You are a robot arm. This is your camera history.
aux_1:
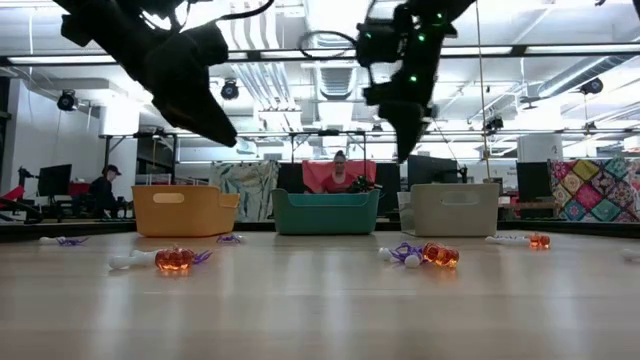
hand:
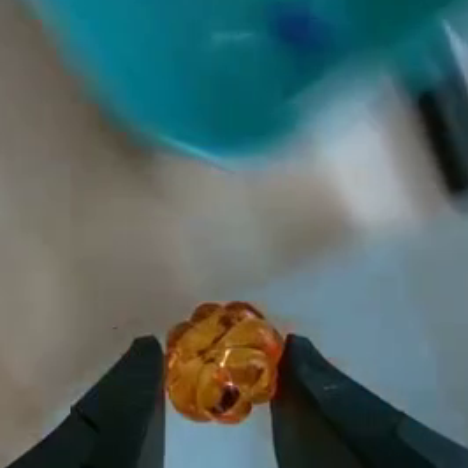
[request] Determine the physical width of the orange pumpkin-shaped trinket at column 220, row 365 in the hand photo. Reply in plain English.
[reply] The orange pumpkin-shaped trinket at column 220, row 365 in the hand photo measures 2.0 cm across.
